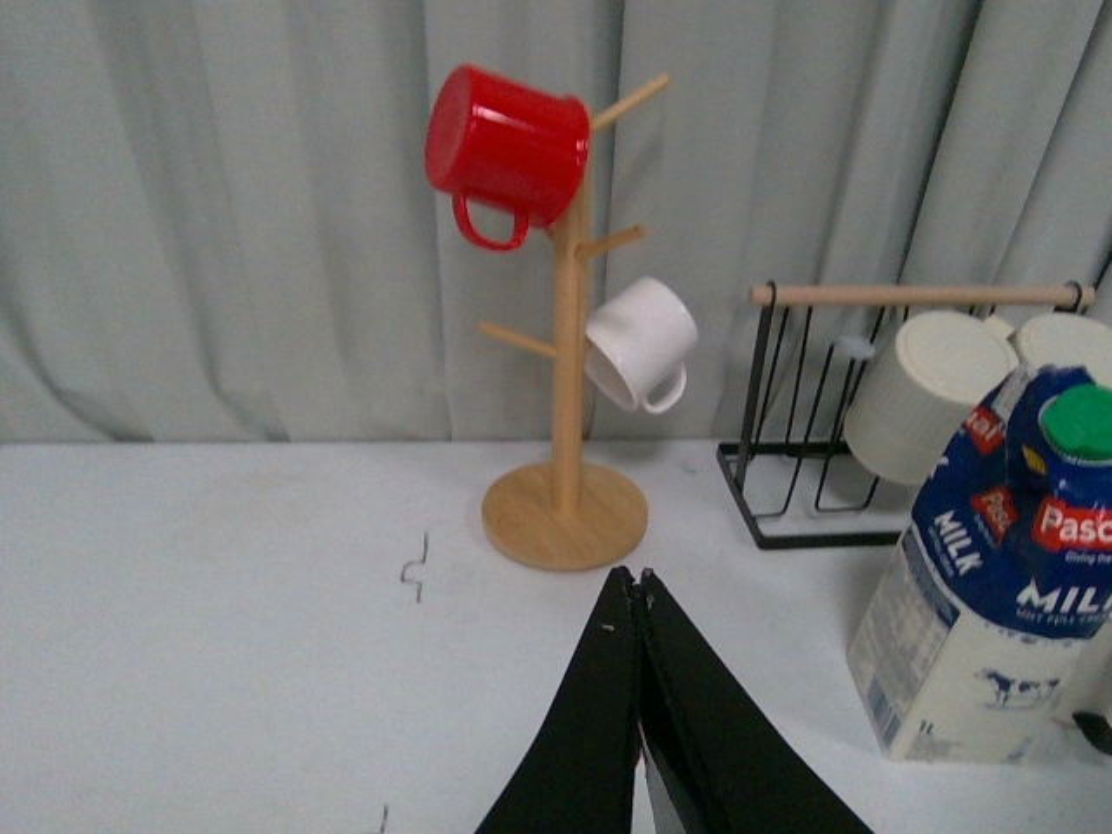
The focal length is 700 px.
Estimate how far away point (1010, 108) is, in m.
0.47
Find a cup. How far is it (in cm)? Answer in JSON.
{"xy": [508, 143], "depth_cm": 35.0}
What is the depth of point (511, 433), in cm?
62.8
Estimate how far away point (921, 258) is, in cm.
53.6
